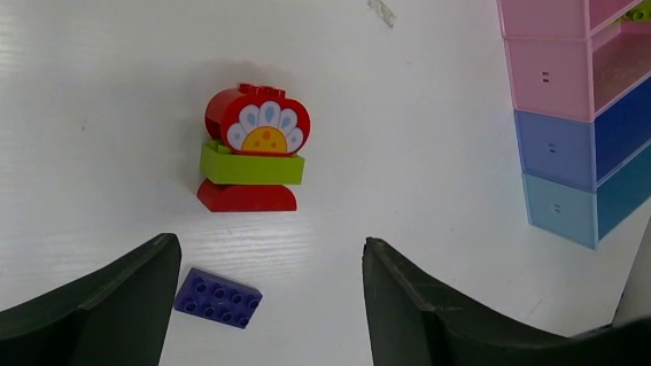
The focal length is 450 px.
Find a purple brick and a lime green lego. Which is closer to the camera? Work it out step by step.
Purple brick: at (208, 295), depth ≈ 33.2 cm
Lime green lego: at (221, 165), depth ≈ 28.1 cm
Comparison: 28.1 < 33.2
Closer to the camera: lime green lego
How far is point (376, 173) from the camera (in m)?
0.383
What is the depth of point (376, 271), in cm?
12.4
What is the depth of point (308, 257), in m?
0.377
